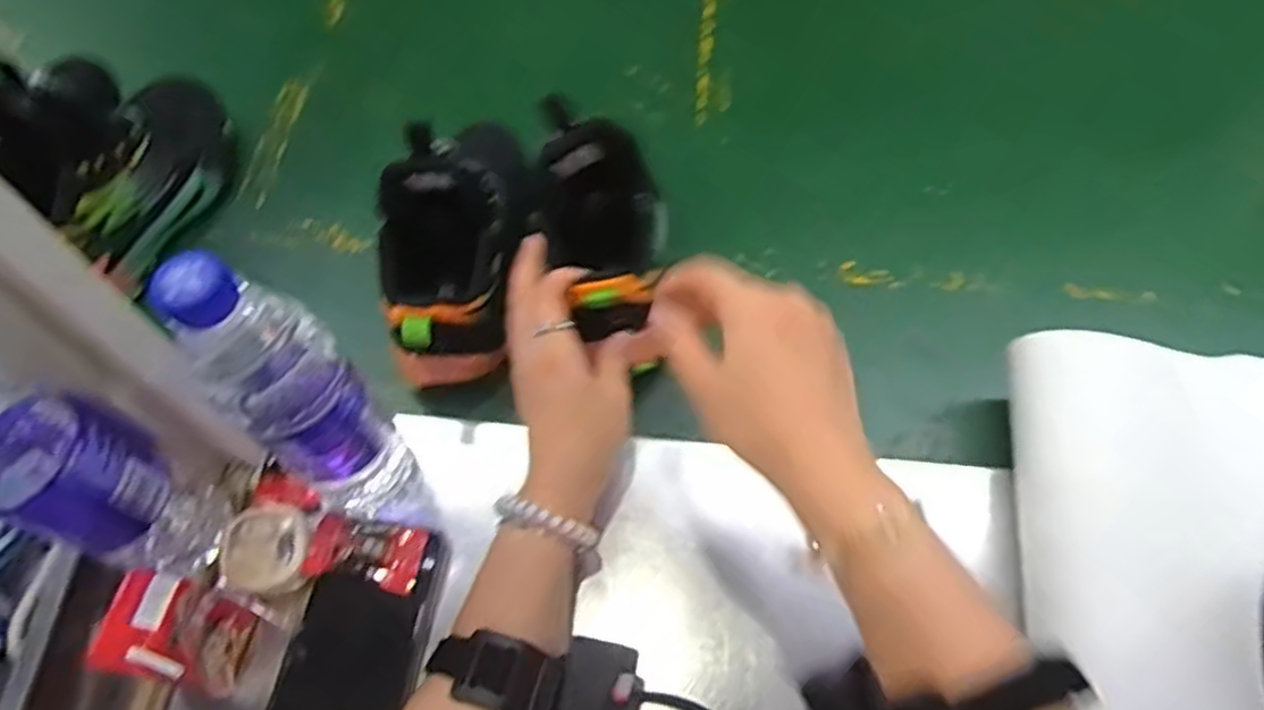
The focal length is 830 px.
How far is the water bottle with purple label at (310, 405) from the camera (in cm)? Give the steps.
Edge pixels: (181, 251), (411, 526)
Physical span ≈ 19.1 cm
Span in the image = √((411 - 181)² + (526 - 251)²) = 359 px
Depth = focal length · physical span / span in the image = 830 · 19.1 / 359 = 44.2 cm
